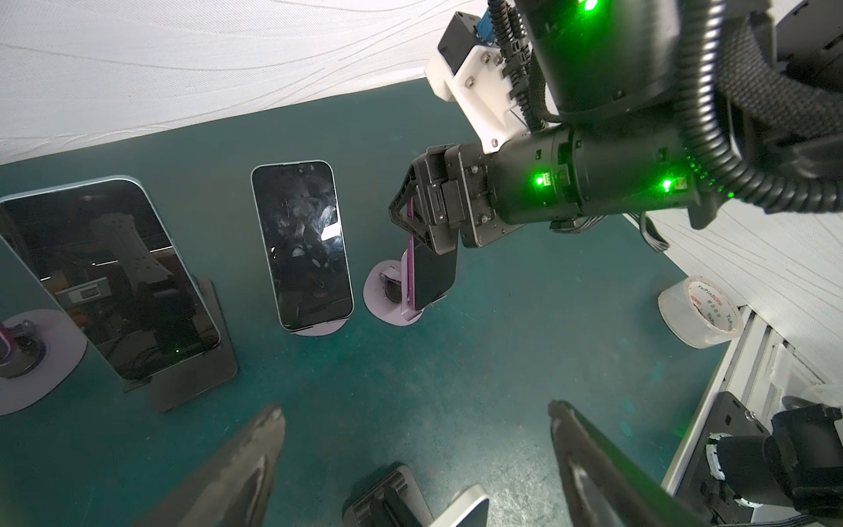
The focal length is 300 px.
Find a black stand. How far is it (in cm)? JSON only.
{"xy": [200, 374], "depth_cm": 28.6}
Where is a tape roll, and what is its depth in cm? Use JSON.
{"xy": [686, 299], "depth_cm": 43.9}
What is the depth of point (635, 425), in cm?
37.2
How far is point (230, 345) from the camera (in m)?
0.30
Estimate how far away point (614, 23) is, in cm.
10.7
